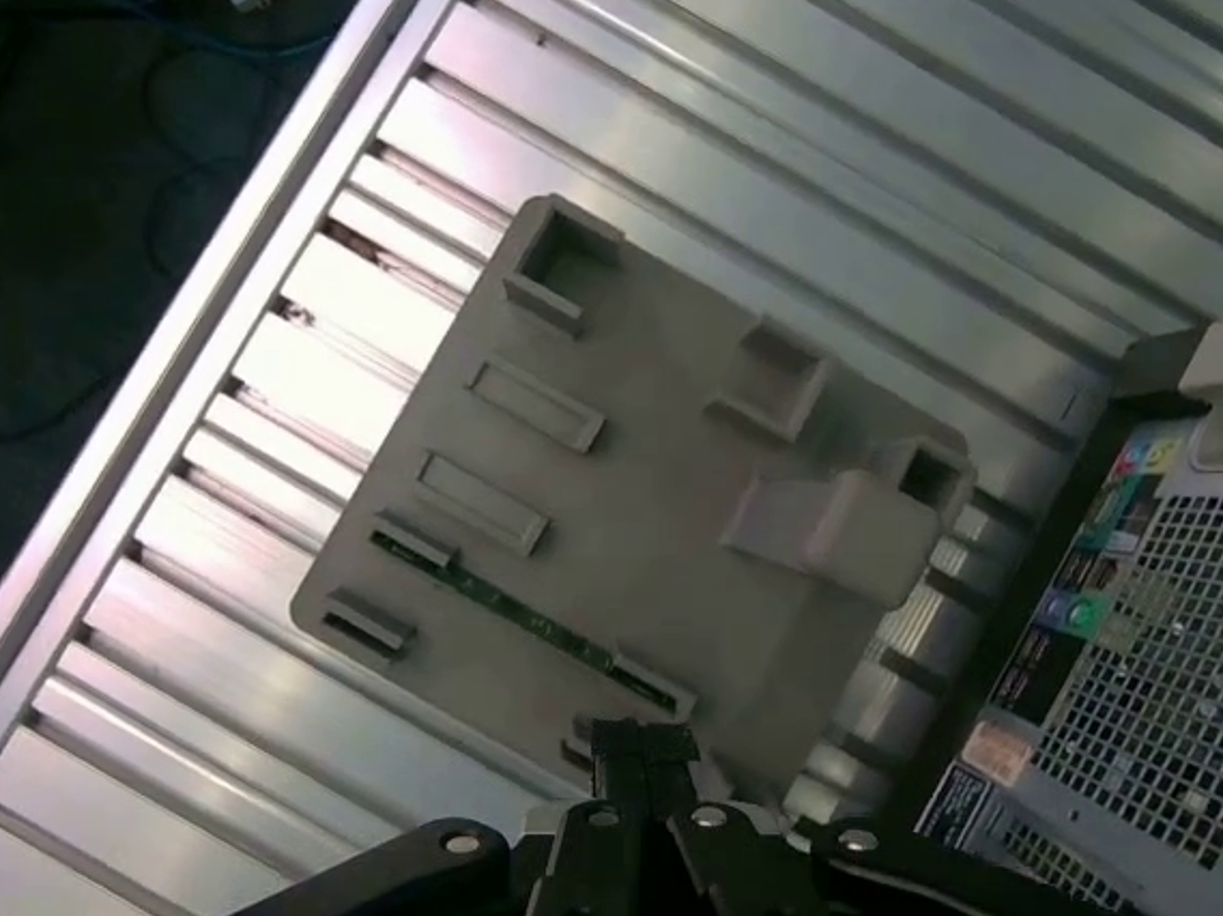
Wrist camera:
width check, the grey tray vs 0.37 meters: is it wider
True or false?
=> False
